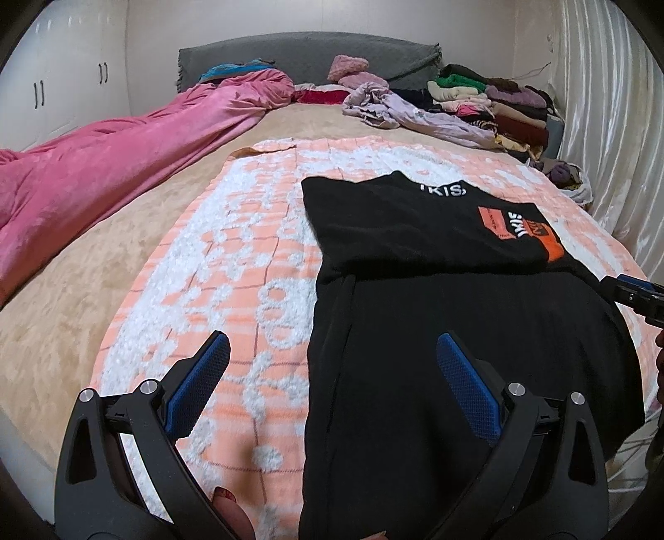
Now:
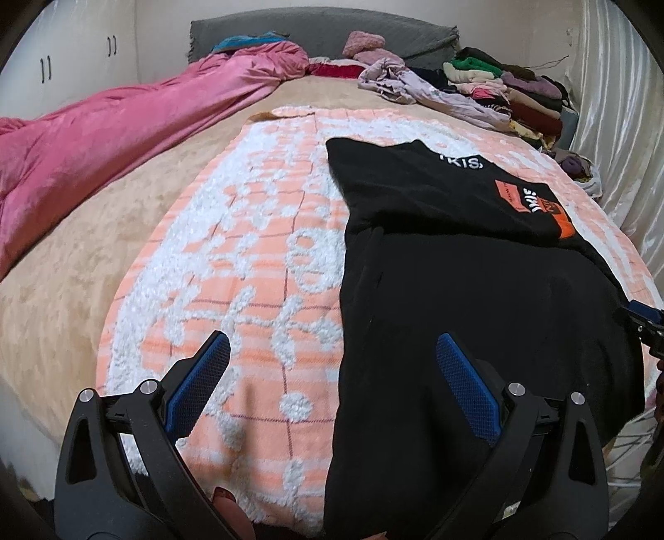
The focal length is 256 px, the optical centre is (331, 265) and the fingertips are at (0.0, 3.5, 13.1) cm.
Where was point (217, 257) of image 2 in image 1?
[193, 310]
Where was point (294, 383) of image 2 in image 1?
[265, 437]
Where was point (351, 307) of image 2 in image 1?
[318, 363]
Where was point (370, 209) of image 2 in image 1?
[341, 257]
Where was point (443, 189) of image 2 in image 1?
[421, 226]
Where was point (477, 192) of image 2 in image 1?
[458, 224]
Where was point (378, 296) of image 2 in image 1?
[345, 352]
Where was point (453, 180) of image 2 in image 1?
[432, 213]
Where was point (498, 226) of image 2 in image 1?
[478, 261]
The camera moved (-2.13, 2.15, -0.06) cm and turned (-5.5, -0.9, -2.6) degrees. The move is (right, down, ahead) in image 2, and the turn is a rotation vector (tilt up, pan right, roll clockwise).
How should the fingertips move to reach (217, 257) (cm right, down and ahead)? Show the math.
Same point in image 1: (193, 310)
Lens distortion: too large to triangulate
Estimated depth ≈ 20.1 cm
Right of the camera ≈ -9.7 cm
Down from the camera ≈ -0.6 cm
From the fingertips = (right, down, depth) − fingertips = (-9.7, -0.6, 20.1) − (0.0, 3.5, 13.1) = (-9.7, -4.1, 7.0) cm
Between the fingers? no
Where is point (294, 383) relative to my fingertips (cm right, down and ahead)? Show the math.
Same point in image 1: (265, 437)
Lens distortion: too large to triangulate
Estimated depth ≈ 14.0 cm
Right of the camera ≈ -2.2 cm
Down from the camera ≈ 7.1 cm
From the fingertips = (right, down, depth) − fingertips = (-2.2, 7.1, 14.0) − (0.0, 3.5, 13.1) = (-2.2, 3.6, 0.9) cm
Between the fingers? no
